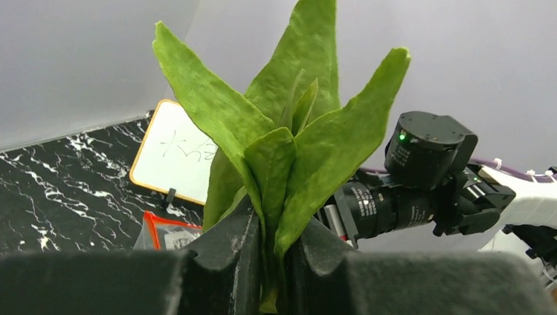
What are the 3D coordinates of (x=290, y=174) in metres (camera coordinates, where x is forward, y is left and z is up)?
(0.103, -0.004, -0.006)

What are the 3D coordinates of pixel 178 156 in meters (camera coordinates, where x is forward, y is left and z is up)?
(0.694, 0.215, 0.002)

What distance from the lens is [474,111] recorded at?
2.225ft

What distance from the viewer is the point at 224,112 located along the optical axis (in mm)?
106

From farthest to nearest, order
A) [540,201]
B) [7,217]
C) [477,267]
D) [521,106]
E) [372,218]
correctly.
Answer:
[521,106]
[7,217]
[540,201]
[372,218]
[477,267]

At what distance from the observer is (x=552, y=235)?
0.445 m

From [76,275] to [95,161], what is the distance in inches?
28.86

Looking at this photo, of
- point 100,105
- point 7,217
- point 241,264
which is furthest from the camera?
point 100,105

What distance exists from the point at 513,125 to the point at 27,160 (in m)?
0.959

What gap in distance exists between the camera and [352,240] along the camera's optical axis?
26.7 centimetres

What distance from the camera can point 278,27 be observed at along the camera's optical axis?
779mm

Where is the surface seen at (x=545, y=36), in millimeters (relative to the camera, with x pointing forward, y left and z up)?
(606, -510, 232)

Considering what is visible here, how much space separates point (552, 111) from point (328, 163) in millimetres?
764

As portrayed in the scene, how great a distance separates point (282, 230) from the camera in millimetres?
95

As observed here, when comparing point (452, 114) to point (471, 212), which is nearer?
point (471, 212)

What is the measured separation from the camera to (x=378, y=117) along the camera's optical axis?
0.084m

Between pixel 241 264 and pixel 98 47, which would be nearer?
pixel 241 264

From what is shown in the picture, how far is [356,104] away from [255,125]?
0.036m

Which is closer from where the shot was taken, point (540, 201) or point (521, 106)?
point (540, 201)

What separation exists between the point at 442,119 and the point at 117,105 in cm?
76.4

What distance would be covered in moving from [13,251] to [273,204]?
1.702ft

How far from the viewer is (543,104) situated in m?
0.635

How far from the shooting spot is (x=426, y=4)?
657mm
